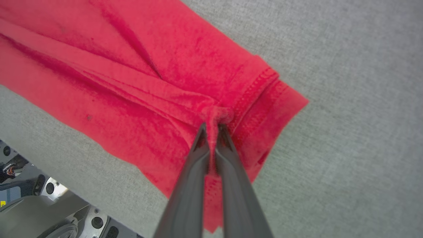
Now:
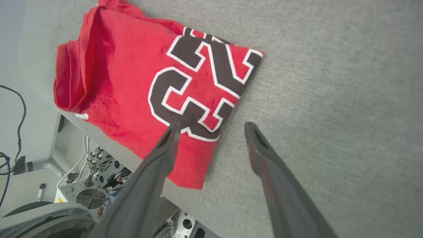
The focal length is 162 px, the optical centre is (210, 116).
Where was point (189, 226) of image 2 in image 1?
[100, 226]
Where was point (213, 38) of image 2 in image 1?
out of view
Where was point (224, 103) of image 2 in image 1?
moved
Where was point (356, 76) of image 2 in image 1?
[254, 15]
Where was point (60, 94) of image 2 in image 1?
out of view
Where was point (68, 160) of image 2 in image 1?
out of view
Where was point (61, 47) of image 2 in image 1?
out of view
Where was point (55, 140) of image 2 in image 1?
out of view
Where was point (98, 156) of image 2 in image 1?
out of view
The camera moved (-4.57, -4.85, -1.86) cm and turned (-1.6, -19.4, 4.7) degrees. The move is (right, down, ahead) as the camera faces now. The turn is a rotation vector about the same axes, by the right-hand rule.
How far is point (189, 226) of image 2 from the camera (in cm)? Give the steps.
Same point in image 1: (100, 226)
Lens distortion: too large to triangulate
Estimated depth ≈ 44.4 cm
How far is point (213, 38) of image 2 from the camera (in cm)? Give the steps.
Same point in image 1: out of view, so can't triangulate
Estimated depth ≈ 14.5 cm
